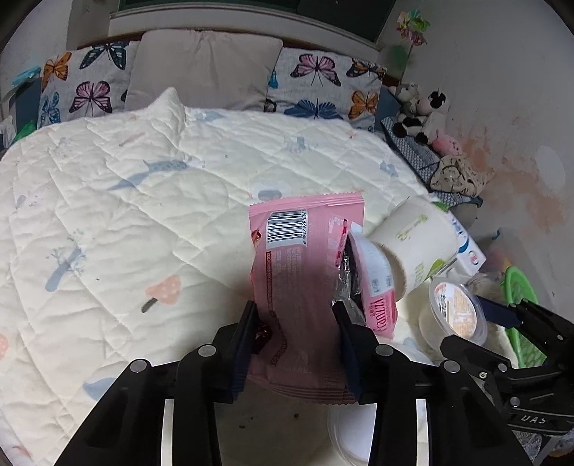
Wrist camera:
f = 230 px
1. Distance of the surface at x=120, y=213 from the lens? Tell me briefly.
16.3 cm, roughly.
2. Point to the pink snack wrapper, then give the depth in cm.
x=294, y=278, 10.6 cm
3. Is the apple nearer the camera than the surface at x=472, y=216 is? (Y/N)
I can't see the apple here.
4. Work out how far the surface at x=242, y=324 is from the camera's viewpoint. Tell me briefly.
9.4 cm.
